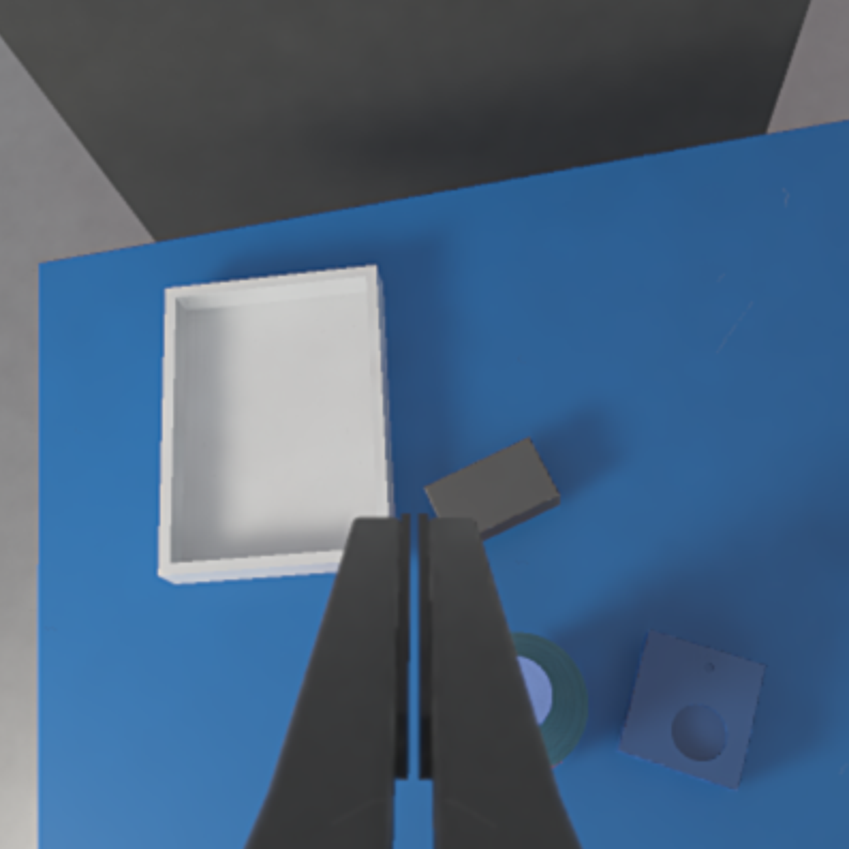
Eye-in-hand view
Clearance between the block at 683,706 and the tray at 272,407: 15 cm
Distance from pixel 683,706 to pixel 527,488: 14 cm
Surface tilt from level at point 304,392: 0°
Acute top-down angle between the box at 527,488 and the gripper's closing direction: 25°
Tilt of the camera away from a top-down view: 19°
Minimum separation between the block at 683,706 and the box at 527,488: 9 cm
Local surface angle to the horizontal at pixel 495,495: 0°
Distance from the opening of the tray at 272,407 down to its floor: 2 cm
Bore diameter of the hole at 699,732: 3 cm
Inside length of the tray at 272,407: 17 cm
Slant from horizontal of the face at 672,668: 0°
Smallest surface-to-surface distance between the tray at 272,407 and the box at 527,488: 2 cm
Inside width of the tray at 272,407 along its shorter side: 12 cm
